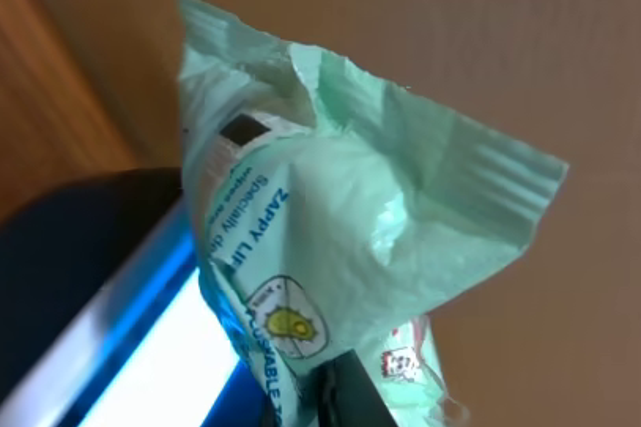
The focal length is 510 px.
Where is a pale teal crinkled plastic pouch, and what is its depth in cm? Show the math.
Pixel: (366, 200)
Endpoints: (251, 368), (375, 78)
Size in pixels = sqrt((375 - 251)**2 + (368 - 78)**2) = 315 px
Real size ~ 5.1 cm
Distance from the camera = focal length * real size / size in pixels = 510 * 5.1 / 315 = 8.3 cm
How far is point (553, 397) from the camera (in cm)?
28.2
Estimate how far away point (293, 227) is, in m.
0.076
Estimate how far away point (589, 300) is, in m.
0.225
